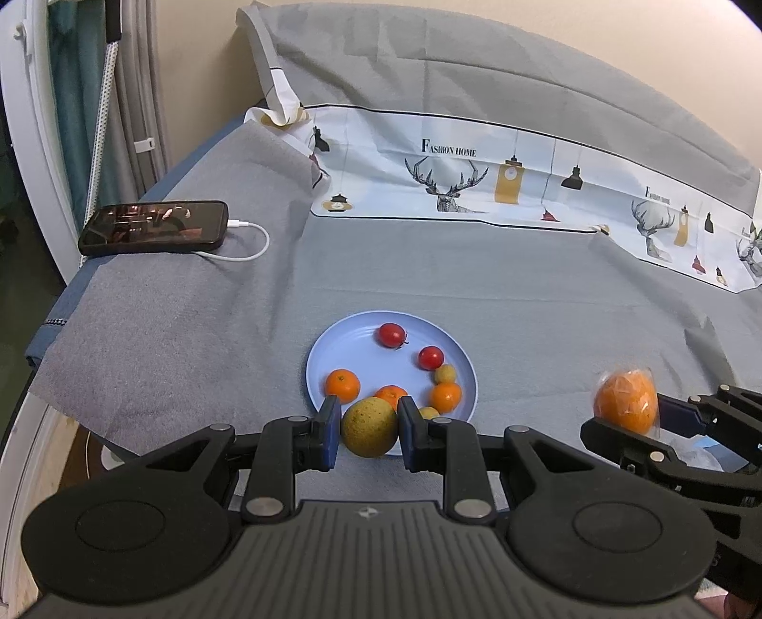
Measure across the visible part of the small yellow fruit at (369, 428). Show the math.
Actual size ≈ 2.3 cm
Opposite edges: (369, 397), (369, 457)
Apparent size = 457 - 397 = 60 px
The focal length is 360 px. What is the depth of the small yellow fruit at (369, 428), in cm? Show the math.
Depth = focal length * actual size / apparent size = 360 * 2.3 / 60 = 13.8 cm
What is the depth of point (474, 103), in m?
0.64
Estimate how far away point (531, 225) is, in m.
0.71
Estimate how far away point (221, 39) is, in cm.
66.0
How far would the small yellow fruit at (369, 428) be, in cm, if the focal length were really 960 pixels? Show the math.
Depth = focal length * actual size / apparent size = 960 * 2.3 / 60 = 36.8 cm
